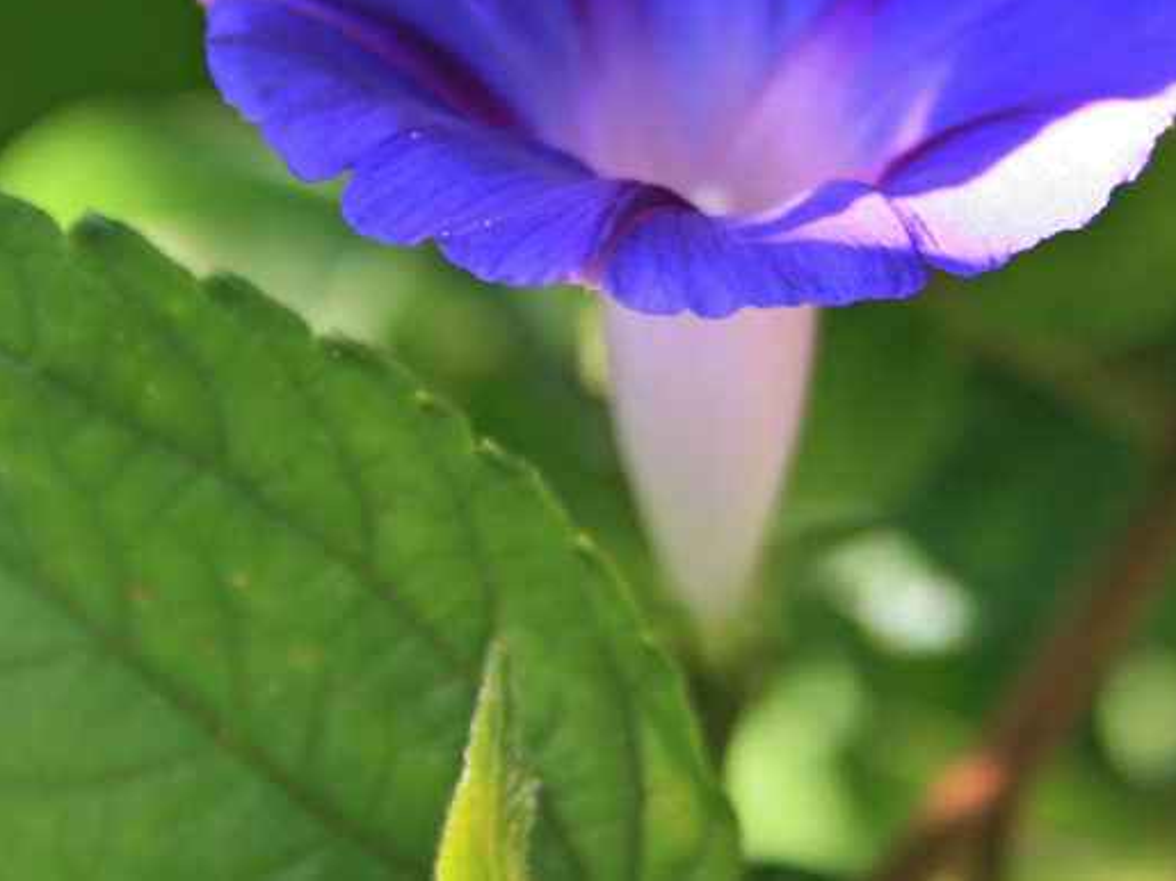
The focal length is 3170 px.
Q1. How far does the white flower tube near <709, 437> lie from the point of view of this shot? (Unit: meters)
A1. 0.191

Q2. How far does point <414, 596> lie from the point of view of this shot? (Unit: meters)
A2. 0.175

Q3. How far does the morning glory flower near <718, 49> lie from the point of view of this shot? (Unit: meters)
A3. 0.205

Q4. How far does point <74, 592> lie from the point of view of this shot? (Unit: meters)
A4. 0.174

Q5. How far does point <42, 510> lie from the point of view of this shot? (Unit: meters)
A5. 0.174

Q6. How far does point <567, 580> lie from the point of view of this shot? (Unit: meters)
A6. 0.176

